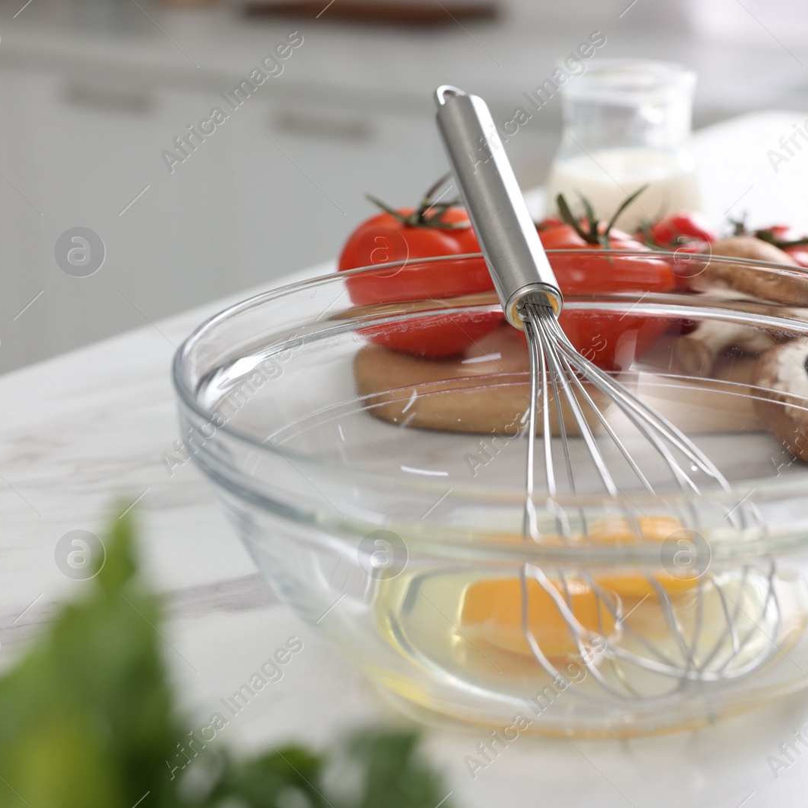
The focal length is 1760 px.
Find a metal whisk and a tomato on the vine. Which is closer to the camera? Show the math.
Metal whisk: at (570, 391), depth ≈ 53.4 cm
Tomato on the vine: at (417, 276), depth ≈ 58.9 cm
Comparison: 53.4 < 58.9
Closer to the camera: metal whisk
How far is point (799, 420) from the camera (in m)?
0.569
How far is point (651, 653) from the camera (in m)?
0.472
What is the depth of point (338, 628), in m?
0.470
